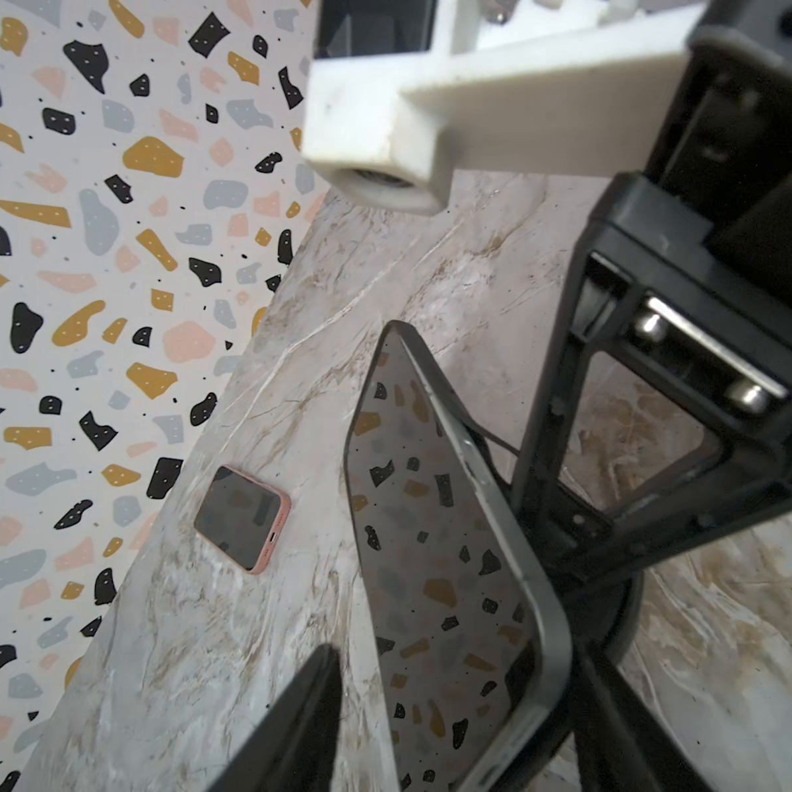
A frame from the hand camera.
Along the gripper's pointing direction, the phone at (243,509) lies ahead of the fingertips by 12.1 in.
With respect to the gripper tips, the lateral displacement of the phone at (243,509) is 8.2 in left.
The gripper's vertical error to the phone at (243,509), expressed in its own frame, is 7.6 in down.
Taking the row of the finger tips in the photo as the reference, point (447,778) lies below it.
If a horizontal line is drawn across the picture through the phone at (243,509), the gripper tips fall below it.
